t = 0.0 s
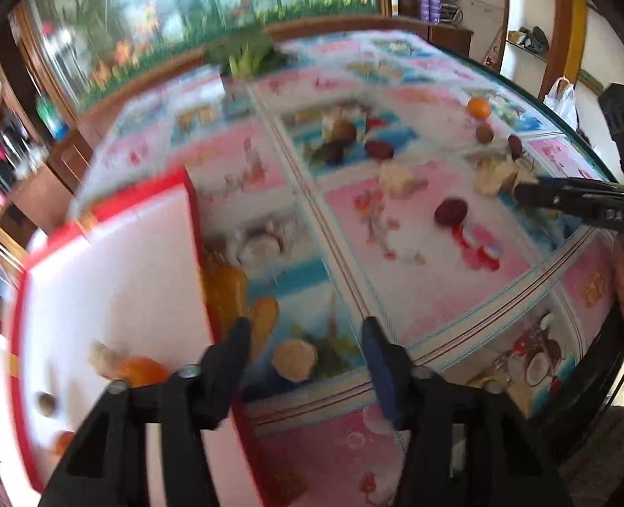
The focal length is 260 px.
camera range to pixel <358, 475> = 9.3 centimeters
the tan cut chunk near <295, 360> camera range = 12.1 centimeters
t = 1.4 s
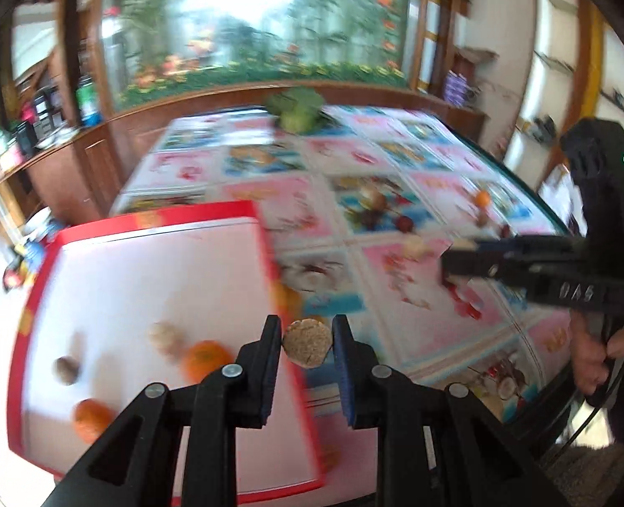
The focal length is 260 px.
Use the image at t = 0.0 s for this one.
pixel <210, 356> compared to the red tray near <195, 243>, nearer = pixel <210, 356>
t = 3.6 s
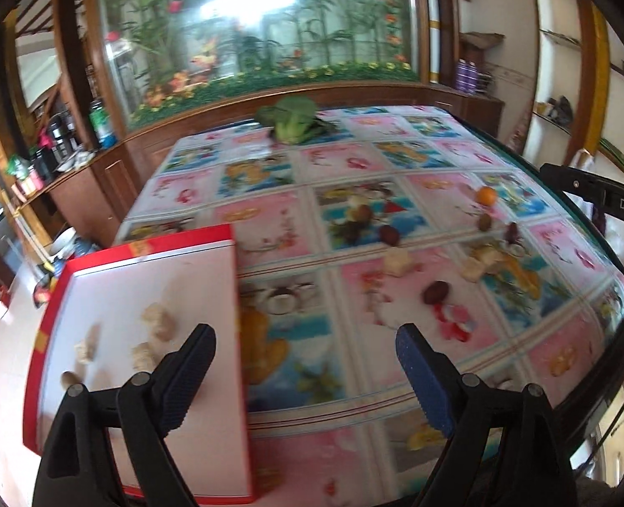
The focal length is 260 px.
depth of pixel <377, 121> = 54.7 centimeters
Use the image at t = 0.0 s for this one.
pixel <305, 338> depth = 14.0 centimeters
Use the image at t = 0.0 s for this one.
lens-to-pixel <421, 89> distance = 29.2 centimeters
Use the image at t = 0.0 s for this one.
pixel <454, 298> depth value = 13.9 centimeters
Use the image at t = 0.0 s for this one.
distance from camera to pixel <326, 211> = 18.6 centimeters
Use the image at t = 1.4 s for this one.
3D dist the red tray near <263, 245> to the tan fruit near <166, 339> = 11.8 centimeters
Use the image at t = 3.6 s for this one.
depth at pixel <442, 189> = 33.8 centimeters
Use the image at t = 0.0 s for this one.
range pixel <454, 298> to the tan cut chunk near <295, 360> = 10.1 centimeters
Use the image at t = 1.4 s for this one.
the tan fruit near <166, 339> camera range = 14.3 centimeters
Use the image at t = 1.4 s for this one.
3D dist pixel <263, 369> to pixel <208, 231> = 21.3 centimeters
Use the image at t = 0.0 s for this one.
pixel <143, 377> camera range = 10.1 centimeters
